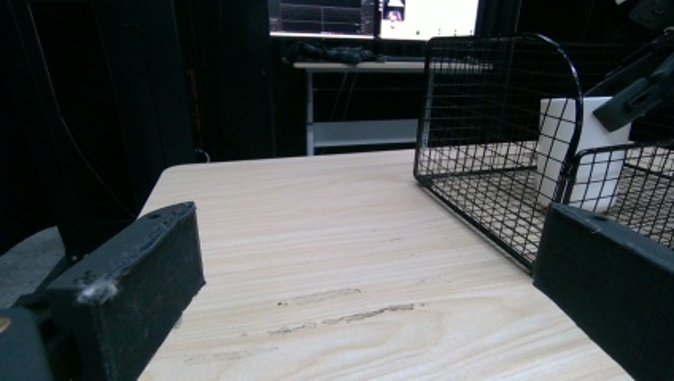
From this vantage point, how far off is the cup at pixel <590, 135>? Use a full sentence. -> Looking through the camera, the cup at pixel <590, 135> is about 29 cm away.
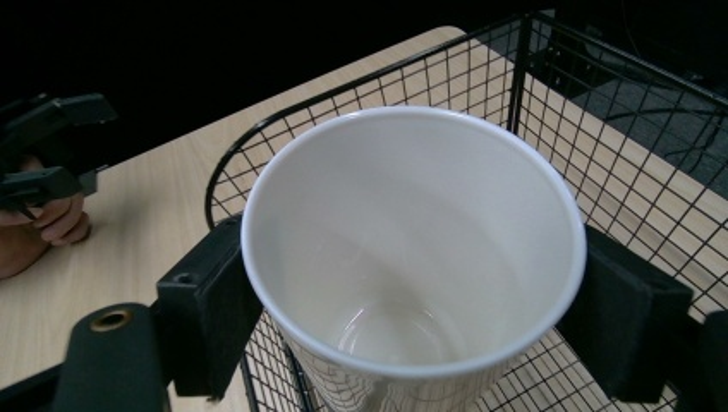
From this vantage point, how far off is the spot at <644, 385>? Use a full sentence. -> Looking through the camera, the spot at <644, 385> is about 7 cm away.
